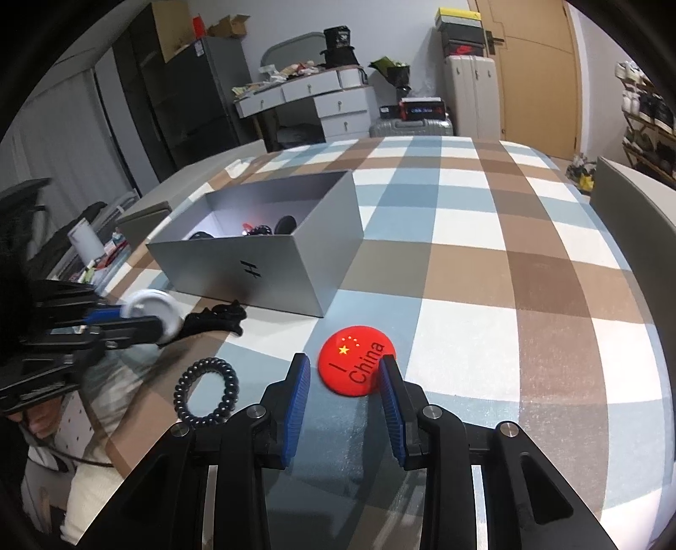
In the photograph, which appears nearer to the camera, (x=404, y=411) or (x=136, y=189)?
(x=404, y=411)

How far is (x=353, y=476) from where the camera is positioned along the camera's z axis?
0.322ft

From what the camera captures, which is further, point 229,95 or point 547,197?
point 229,95

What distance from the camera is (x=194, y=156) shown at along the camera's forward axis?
5.992 ft

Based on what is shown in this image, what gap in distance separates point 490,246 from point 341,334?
0.14 metres

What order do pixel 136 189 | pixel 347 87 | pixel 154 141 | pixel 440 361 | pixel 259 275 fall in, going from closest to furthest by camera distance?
1. pixel 440 361
2. pixel 259 275
3. pixel 347 87
4. pixel 154 141
5. pixel 136 189

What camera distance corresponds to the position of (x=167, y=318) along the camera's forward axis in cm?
13.8

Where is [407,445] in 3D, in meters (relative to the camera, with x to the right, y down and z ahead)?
(0.019, 0.045, 0.067)

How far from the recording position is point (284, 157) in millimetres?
547

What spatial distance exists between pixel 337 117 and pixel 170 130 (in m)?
1.64

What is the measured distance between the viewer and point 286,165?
1.581ft

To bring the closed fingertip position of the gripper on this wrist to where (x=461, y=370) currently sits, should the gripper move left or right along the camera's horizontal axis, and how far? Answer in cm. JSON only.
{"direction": "right", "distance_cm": 6.0}

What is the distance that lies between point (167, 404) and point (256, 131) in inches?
86.14

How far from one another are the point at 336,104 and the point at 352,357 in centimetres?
173.6

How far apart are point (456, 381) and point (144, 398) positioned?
0.22 metres

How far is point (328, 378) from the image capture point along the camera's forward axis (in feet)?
0.43

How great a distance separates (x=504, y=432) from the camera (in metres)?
0.06

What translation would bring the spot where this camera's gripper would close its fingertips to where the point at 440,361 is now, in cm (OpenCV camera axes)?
(5.0, 0.0, 0.2)

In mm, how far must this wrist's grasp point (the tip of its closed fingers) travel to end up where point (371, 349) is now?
17

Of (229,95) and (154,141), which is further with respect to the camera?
(154,141)

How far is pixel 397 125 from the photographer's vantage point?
46.15 inches

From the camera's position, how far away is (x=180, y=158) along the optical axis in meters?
1.88

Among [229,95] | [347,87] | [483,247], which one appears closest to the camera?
[483,247]

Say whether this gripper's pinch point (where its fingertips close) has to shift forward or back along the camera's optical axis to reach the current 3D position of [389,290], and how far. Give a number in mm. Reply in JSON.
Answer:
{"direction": "forward", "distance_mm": 47}

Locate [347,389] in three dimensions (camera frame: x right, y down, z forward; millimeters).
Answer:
(1, 49, 128)

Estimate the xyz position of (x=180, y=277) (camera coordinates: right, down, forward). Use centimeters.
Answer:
(-15.3, -1.5, 20.8)

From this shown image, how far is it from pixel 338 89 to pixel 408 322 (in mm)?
1719
